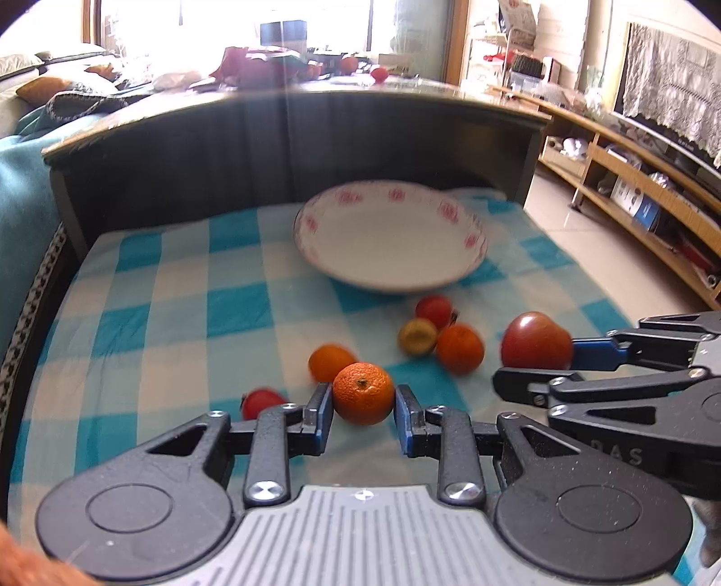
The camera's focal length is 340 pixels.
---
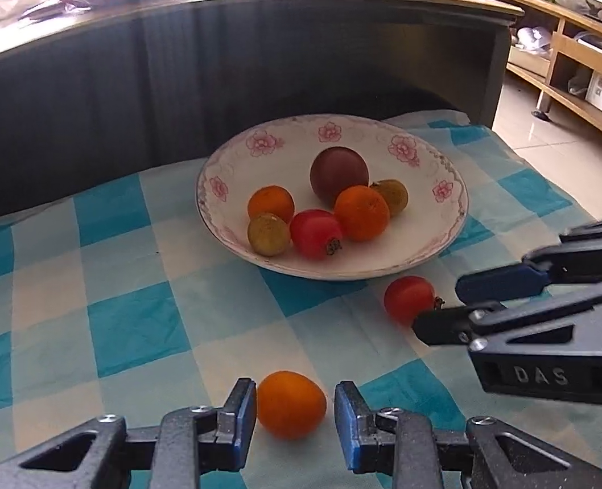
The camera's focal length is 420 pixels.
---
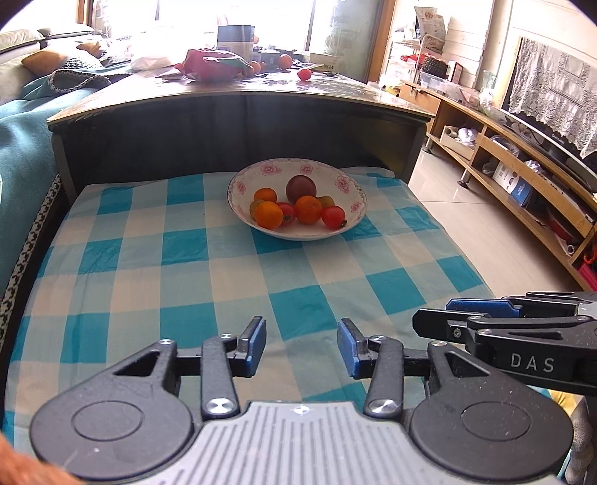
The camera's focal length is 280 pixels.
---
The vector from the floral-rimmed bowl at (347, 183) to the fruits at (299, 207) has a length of 100 mm.
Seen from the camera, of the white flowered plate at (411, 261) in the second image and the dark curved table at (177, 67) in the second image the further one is the dark curved table.
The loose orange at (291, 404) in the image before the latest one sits 169 mm from the camera.
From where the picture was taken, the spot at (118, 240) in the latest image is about 287 mm away.
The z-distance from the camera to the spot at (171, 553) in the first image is 38 mm.
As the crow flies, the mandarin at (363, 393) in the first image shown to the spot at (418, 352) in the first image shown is 101 mm.
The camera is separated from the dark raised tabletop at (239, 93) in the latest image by 311 mm.
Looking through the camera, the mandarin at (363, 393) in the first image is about 133 mm away.
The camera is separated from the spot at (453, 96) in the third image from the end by 318 mm.
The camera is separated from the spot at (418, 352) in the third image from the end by 227 mm.
